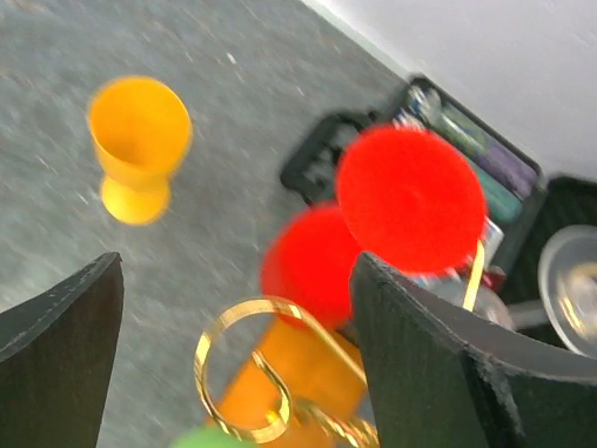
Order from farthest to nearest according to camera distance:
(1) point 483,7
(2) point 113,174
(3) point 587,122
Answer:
(3) point 587,122 → (1) point 483,7 → (2) point 113,174

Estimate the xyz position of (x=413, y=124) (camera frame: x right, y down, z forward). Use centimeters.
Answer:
(13.4, -12.0, 61.9)

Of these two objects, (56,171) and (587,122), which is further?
(587,122)

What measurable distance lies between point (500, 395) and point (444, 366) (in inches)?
0.67

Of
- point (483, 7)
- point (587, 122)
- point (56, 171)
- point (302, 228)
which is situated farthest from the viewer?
point (587, 122)

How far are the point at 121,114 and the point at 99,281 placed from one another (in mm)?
353

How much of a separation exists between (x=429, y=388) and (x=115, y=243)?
48.7cm

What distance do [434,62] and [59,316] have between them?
27.76 inches

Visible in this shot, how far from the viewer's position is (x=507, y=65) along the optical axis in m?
0.66

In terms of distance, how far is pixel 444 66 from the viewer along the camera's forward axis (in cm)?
70.9

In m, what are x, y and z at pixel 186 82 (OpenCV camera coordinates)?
(-0.139, -0.175, 0.611)

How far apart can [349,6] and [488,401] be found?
721 mm

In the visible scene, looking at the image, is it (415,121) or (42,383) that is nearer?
(42,383)

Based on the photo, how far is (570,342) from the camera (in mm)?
246

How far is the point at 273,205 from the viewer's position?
600 millimetres

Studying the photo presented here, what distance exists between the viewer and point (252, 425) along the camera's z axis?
50.1cm

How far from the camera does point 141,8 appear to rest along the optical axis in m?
0.62

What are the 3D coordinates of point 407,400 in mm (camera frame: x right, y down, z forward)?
(21, 34, 103)

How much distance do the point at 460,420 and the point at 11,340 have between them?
71 millimetres

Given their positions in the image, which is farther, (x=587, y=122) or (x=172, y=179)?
(x=587, y=122)

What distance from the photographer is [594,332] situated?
253 millimetres

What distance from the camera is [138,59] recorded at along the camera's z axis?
600 mm

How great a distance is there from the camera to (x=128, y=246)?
532 mm
